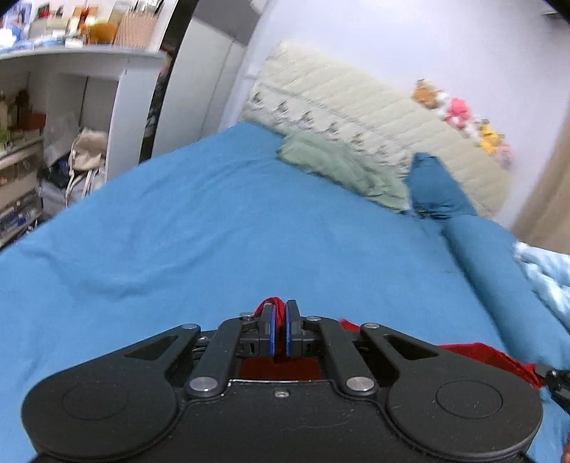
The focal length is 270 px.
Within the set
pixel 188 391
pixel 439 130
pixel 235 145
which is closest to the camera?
pixel 188 391

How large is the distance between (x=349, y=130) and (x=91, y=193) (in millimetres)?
1314

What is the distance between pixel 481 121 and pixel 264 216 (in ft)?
5.394

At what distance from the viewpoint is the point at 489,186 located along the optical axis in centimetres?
128.5

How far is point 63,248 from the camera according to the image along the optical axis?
28.4cm

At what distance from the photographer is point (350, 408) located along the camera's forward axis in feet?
0.167

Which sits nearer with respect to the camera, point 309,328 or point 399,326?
point 309,328

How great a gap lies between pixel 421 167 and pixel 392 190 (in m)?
0.395

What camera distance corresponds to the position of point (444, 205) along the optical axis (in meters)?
1.226

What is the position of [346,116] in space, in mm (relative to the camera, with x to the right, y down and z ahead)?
(352, -718, 1307)

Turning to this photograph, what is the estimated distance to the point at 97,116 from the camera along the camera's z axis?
602 millimetres

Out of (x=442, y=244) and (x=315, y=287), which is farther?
(x=442, y=244)

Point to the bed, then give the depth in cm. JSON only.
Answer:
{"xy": [214, 232], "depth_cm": 49.6}

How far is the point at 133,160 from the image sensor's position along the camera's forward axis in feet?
2.501

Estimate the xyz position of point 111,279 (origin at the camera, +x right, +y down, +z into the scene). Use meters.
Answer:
(-0.238, 0.049, 0.304)

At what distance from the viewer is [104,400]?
44 millimetres

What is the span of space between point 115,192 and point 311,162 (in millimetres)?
818

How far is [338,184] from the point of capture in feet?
3.585
